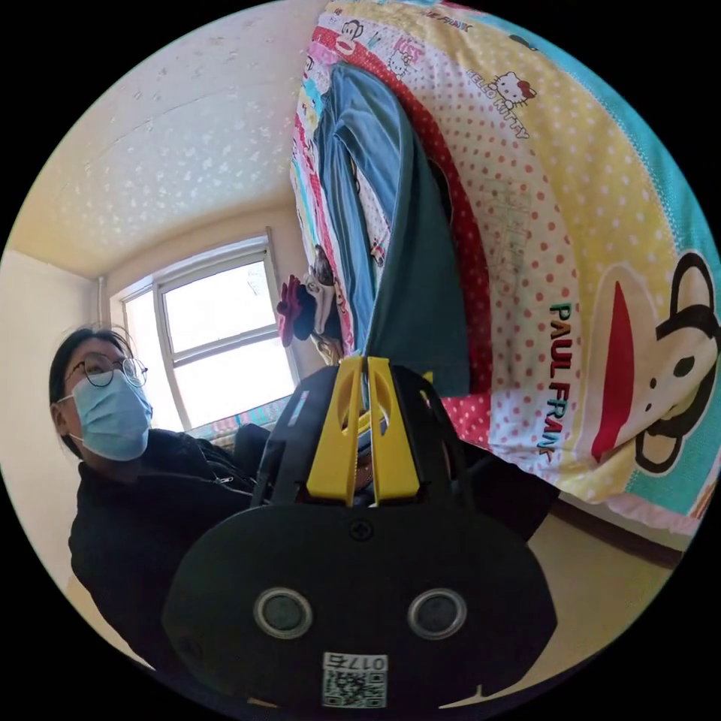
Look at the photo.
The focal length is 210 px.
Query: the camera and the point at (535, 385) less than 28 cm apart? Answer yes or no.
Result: Yes.
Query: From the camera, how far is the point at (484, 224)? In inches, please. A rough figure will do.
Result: 6 in.
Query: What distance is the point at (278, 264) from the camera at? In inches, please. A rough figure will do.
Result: 58 in.
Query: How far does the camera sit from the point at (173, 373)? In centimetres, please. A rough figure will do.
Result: 145 cm.
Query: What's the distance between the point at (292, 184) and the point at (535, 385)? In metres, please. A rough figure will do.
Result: 1.69 m.
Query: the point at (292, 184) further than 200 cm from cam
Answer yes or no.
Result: No.
